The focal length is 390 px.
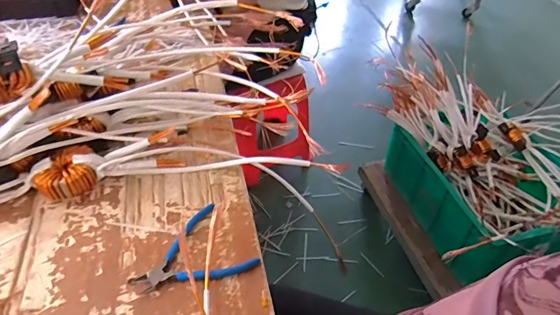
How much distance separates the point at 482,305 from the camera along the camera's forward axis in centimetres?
16.2

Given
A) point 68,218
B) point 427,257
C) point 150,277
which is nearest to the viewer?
point 150,277

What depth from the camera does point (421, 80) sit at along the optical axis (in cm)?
117.2

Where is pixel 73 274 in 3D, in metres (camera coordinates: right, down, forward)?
(-0.264, 0.149, 0.493)

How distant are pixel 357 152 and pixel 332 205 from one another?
520 millimetres

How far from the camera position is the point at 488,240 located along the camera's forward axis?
90.1 cm

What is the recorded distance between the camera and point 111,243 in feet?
1.728

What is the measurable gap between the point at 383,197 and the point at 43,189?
3.532 feet

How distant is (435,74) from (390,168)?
395 millimetres

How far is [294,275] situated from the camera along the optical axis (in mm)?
1283

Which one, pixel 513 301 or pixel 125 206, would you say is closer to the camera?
pixel 513 301

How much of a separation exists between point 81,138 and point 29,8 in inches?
25.84

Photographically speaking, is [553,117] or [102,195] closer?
[102,195]

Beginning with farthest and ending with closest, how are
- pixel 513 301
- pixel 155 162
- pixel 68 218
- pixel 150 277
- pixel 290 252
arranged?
pixel 290 252 → pixel 155 162 → pixel 68 218 → pixel 150 277 → pixel 513 301

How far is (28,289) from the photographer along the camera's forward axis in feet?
1.564

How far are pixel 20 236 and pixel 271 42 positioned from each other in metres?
0.544

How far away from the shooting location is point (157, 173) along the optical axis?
0.616 metres

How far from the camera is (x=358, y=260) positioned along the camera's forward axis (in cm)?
133.1

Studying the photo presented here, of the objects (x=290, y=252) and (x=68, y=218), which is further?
(x=290, y=252)

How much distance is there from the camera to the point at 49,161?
576 mm

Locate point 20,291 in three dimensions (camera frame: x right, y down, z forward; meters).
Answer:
(-0.320, 0.165, 0.475)

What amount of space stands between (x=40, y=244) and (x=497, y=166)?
3.781 ft

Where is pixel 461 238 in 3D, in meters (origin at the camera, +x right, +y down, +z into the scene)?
(0.499, 0.222, 1.057)
